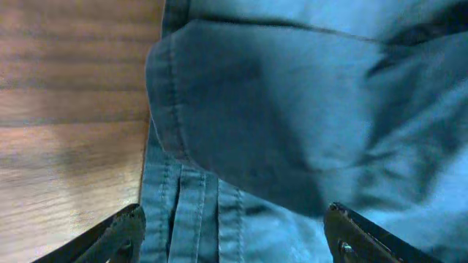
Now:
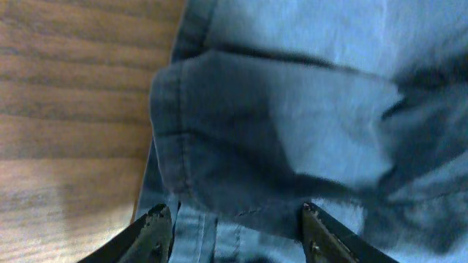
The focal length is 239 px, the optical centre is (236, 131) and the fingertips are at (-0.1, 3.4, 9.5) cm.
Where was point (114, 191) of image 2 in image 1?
[122, 149]
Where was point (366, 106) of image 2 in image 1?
[348, 65]
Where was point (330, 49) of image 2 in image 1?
[305, 11]
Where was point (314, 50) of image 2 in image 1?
[290, 13]
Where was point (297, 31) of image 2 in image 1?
out of view
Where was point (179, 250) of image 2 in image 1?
[185, 198]
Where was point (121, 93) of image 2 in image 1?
[123, 65]
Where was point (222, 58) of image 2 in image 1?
[206, 27]
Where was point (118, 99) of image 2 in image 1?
[120, 70]
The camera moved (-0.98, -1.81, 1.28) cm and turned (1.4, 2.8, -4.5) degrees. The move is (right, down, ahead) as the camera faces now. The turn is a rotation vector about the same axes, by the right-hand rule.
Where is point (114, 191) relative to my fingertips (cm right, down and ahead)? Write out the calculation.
Same point in image 1: (122, 149)
Lens distortion: small
Without the rotation = (122, 149) rotated by (-1.4, -2.8, 4.5) degrees = (106, 146)
Shift in y = 146 - 191 = -45 px
Pixels from centre = 146 - 131 = 15 px
Depth = (focal length * move down - pixels from centre * move ahead) / shift = (239 * (-1.81) - 15 * 1.28) / (-45) = (-432.59 - 19.2) / (-45) = -451.79 / (-45) = 10.0 cm
Right of the camera = (x - centre x) * depth / focal length = (114 - 236) * 10.0 / 239 = -5.1 cm
Down from the camera = (y - centre y) * depth / focal length = (191 - 131) * 10.0 / 239 = 2.5 cm
Offset = (right, down, depth) - fingertips = (-5.1, 2.5, 10.0) - (-0.1, 3.4, 9.5) = (-5.0, -0.9, 0.5) cm
Between the fingers? no
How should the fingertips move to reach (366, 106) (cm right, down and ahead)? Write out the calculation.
Same point in image 1: (348, 65)
Lens distortion: small
Without the rotation = (348, 65) rotated by (-1.4, -2.8, 4.5) degrees = (338, 81)
Shift in x = 338 - 366 = -28 px
Pixels from centre = 338 - 236 = 102 px
Depth = (focal length * move right - pixels from centre * move ahead) / shift = (239 * (-0.98) - 102 * 1.28) / (-28) = (-234.22 - 130.56) / (-28) = -364.78 / (-28) = 13.0 cm
Right of the camera = (x - centre x) * depth / focal length = (366 - 236) * 13.0 / 239 = 7.1 cm
Down from the camera = (y - centre y) * depth / focal length = (106 - 131) * 13.0 / 239 = -1.4 cm
Offset = (right, down, depth) - fingertips = (7.1, -1.4, 13.0) - (-0.1, 3.4, 9.5) = (7.2, -4.8, 3.5) cm
Between the fingers? no
